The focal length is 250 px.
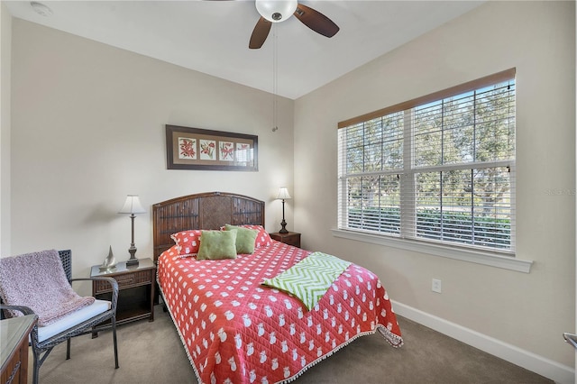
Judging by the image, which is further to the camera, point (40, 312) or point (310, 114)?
point (310, 114)

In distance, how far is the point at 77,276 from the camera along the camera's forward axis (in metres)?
2.56

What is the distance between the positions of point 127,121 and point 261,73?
68.3 inches

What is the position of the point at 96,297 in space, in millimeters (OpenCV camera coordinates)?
(-1857, 1018, 2428)

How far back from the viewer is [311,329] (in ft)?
5.63

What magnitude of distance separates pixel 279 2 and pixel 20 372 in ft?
7.95

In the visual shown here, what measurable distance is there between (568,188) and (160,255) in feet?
12.2

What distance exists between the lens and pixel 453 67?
2305 mm

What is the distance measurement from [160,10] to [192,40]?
44 centimetres

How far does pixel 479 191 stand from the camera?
2.18 m

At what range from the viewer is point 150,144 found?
297cm

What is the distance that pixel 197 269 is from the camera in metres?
2.27

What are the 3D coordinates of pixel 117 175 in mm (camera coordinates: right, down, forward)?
(-1885, -184, 2764)

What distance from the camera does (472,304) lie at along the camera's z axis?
7.16 feet

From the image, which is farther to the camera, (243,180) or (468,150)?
(243,180)

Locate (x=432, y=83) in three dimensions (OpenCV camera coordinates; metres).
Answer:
(1.41, -1.06, 2.45)

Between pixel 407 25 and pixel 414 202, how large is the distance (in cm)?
172

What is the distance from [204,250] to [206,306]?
1.09m

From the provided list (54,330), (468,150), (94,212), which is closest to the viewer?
(54,330)

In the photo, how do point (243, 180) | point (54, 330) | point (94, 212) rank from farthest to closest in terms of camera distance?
point (243, 180)
point (94, 212)
point (54, 330)

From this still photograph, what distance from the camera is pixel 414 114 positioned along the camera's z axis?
104 inches

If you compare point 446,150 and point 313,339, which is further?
point 446,150

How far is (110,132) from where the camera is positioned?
2732mm
